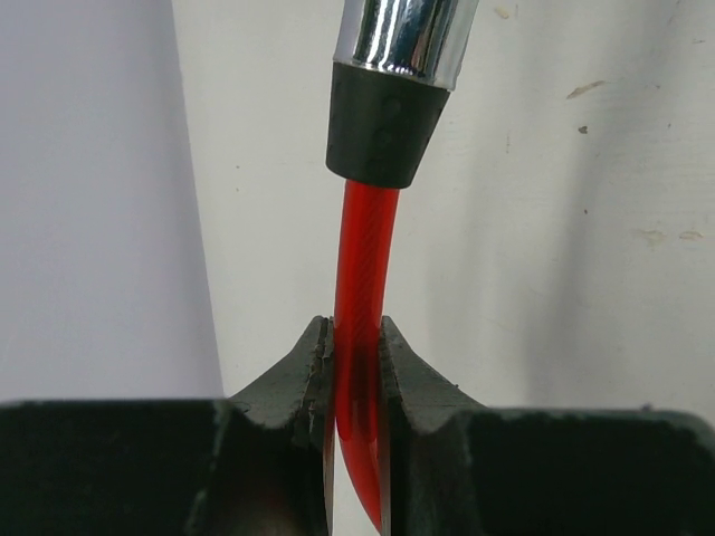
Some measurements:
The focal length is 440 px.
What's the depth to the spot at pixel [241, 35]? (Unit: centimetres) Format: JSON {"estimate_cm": 38.7}
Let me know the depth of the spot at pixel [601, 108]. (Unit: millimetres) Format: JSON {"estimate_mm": 181}
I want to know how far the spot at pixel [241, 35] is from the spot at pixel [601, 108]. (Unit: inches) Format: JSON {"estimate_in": 12.8}
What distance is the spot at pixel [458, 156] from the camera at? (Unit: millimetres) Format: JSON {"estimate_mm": 240}
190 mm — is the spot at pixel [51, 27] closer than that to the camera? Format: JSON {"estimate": false}
